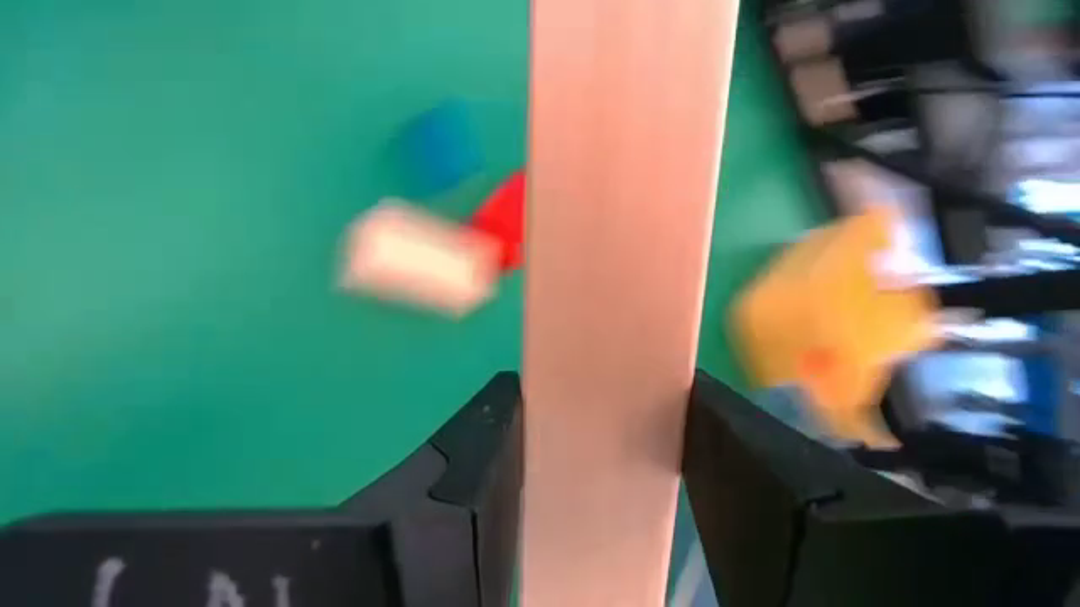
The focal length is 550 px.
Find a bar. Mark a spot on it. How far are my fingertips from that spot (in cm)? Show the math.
Where the fingertips would meet: pixel (595, 404), depth ≈ 11.0 cm
Bar: pixel (625, 201), depth ≈ 8.7 cm
Forward = object depth − fingertip depth = 8.7 − 11.0 = -2.3 cm
Right of the fingertips ≈ 0.3 cm
Down from the fingertips ≈ -3.6 cm
Straight-line distance = √(forward² + right² + down²) = √((-2.3)² + 0.3² + (-3.6)²) = 4.3 cm
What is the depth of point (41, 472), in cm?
15.4
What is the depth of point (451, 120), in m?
0.249
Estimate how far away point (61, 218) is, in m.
0.164
